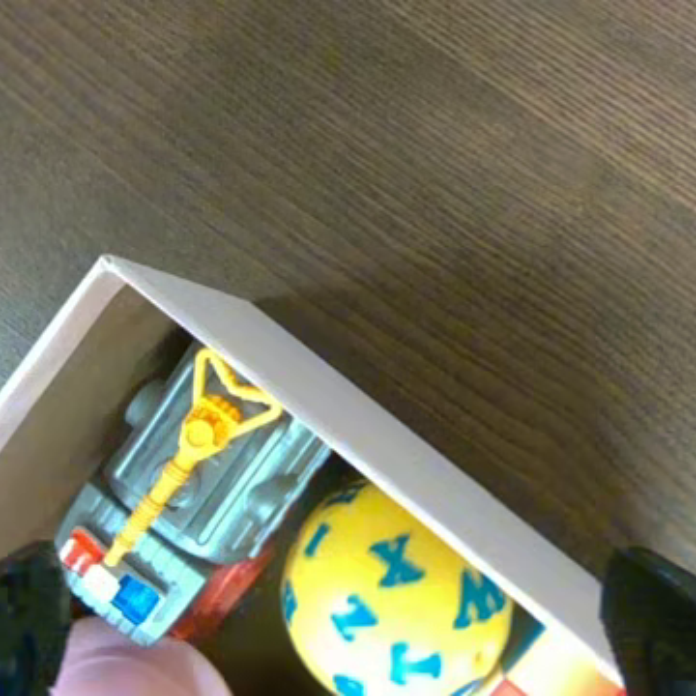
How far are the tips of the gripper jaws from the yellow ball in centimeters? Leave out the unit. Answer: 6.8
